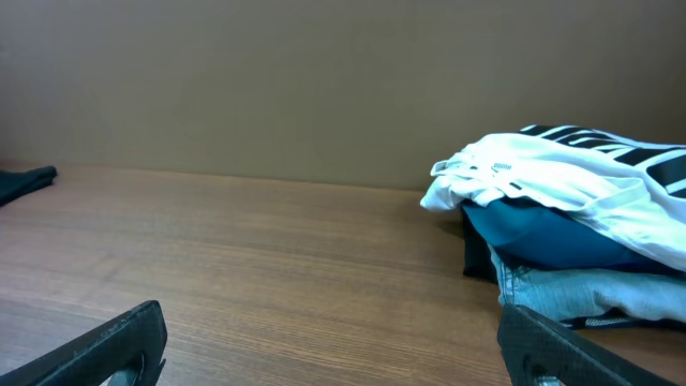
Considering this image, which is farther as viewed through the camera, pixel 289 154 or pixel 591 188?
pixel 289 154

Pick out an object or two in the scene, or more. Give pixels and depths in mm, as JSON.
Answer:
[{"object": "white garment", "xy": [557, 182], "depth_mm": 349}]

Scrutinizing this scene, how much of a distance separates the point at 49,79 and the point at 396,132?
70.2 centimetres

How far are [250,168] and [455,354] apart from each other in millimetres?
506

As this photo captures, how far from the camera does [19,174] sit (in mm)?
694

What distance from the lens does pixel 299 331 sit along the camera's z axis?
336mm

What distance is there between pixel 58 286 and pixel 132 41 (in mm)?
441

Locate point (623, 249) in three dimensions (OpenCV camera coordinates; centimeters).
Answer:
(25.0, 5.0, 30.3)

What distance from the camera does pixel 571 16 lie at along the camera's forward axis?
0.46m

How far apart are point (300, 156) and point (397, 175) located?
0.18 metres

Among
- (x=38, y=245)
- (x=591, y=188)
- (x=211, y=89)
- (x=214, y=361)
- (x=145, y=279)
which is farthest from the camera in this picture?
(x=211, y=89)

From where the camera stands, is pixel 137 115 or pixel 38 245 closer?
pixel 38 245

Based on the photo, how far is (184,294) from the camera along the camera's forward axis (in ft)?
1.27

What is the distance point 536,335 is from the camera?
79 mm

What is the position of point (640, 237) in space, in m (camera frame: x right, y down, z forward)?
(0.259, 0.039, 0.296)

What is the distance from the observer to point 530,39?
0.48 metres

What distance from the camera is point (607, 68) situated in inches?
18.82

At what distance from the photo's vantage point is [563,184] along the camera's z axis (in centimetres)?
34.4
